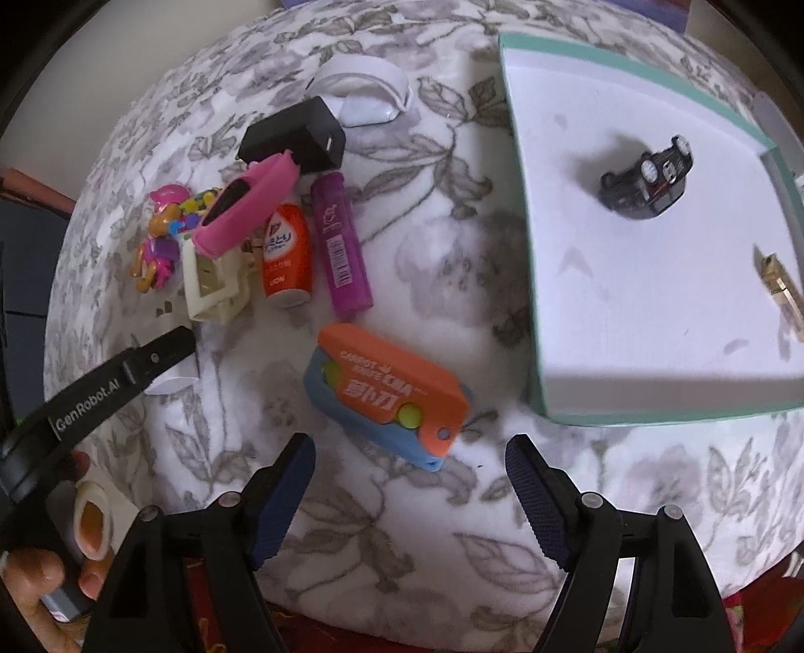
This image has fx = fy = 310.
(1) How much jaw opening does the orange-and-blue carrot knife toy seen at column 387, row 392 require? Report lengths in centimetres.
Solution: 4.0 cm
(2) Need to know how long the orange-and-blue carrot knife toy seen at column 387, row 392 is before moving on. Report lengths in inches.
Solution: 2.7 in
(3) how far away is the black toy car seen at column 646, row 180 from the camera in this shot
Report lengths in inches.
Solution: 3.5 in
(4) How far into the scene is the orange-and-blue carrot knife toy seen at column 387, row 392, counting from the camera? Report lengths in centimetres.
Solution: 11.9 cm
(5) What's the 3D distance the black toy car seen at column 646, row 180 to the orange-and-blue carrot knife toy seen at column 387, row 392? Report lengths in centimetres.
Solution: 14.7 cm
